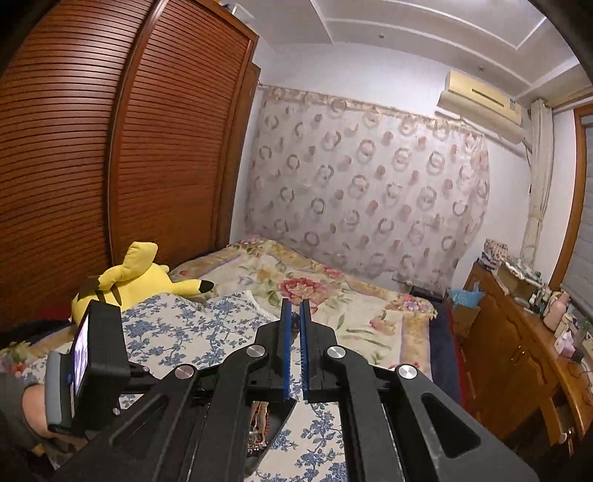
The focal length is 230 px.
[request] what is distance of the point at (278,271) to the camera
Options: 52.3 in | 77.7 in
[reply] 52.3 in
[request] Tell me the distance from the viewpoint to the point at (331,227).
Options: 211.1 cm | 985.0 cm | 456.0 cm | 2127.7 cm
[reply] 211.1 cm
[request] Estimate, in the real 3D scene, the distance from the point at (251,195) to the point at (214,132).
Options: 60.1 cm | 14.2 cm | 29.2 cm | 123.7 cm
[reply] 123.7 cm
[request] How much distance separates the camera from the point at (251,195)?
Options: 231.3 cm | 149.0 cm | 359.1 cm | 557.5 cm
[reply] 231.3 cm
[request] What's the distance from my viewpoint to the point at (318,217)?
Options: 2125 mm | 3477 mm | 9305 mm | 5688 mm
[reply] 2125 mm
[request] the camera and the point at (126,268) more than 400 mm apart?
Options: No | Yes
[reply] Yes
